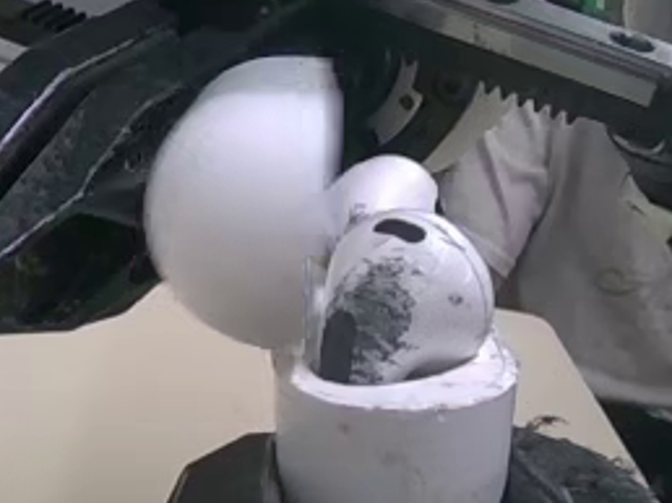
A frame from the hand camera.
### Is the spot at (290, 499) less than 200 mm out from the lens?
Yep

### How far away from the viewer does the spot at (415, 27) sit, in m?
0.144 m

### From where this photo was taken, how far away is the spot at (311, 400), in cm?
7.9 cm

